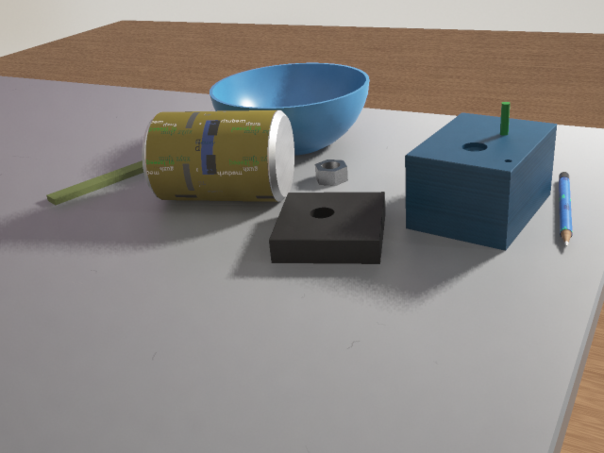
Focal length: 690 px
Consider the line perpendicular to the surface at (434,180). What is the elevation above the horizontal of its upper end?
about 0°
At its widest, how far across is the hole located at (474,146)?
about 1.8 centimeters
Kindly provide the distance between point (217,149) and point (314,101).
about 22.4 centimeters
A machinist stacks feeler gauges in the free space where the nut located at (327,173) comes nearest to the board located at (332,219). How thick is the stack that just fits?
about 5.3 centimeters
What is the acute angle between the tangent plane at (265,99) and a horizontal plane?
about 60°
